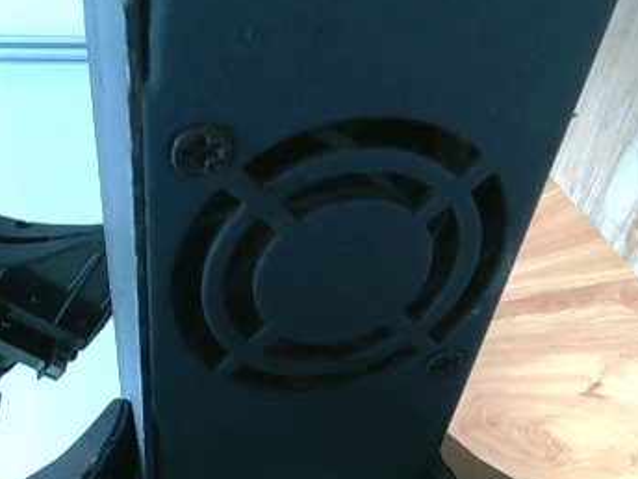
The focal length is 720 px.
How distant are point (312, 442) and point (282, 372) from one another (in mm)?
15

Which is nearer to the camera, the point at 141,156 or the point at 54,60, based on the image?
the point at 141,156

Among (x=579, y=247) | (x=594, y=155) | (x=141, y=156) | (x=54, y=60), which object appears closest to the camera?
(x=141, y=156)

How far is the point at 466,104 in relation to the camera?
0.222 feet

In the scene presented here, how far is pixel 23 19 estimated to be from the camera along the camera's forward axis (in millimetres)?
996

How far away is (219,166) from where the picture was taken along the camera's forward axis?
64 millimetres

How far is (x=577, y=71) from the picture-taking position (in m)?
0.069

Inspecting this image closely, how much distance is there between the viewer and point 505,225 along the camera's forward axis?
79mm

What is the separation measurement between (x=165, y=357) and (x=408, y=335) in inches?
1.11

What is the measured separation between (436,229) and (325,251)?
13 mm

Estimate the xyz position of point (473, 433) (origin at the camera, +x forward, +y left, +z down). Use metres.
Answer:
(0.635, -0.138, 0.173)

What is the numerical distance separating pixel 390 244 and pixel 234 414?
0.093 feet

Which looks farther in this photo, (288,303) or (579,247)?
(579,247)

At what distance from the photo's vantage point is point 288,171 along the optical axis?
0.067 meters

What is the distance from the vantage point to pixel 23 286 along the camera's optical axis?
0.387m

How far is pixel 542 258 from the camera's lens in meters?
0.532

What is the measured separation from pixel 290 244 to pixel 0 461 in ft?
3.341

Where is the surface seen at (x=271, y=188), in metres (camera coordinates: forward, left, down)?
(0.067, 0.004, -0.005)

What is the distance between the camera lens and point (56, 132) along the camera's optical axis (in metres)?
1.048

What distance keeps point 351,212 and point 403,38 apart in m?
0.017

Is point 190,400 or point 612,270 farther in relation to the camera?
point 612,270

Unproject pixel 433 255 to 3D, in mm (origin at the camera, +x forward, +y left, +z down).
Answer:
(79, -12, 2)

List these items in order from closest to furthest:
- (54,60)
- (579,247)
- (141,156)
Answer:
1. (141,156)
2. (579,247)
3. (54,60)
